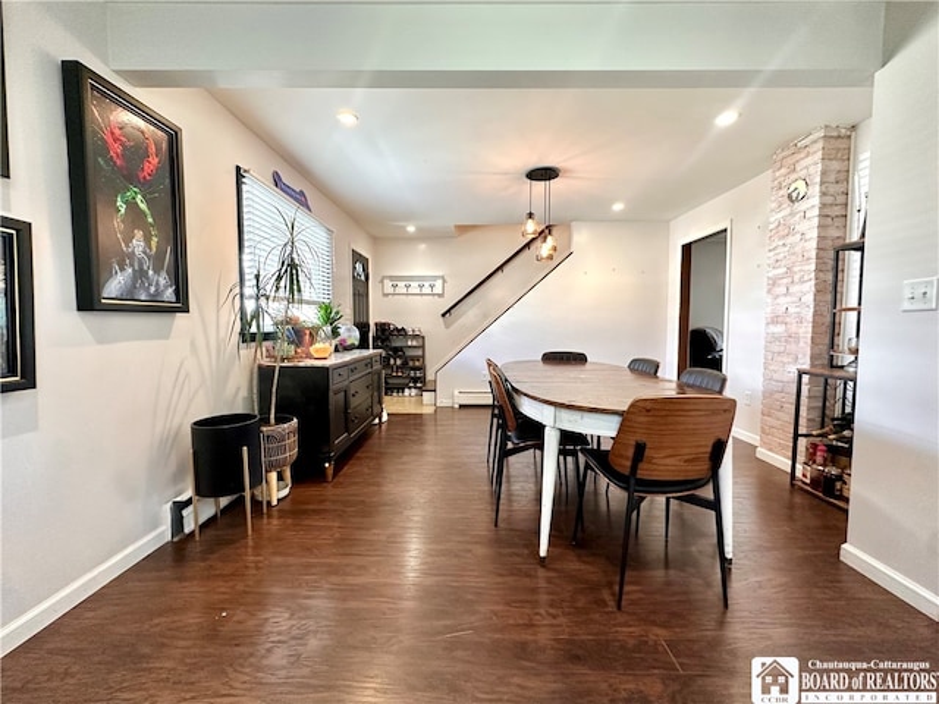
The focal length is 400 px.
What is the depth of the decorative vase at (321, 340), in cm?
335.4
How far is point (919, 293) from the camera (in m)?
1.661
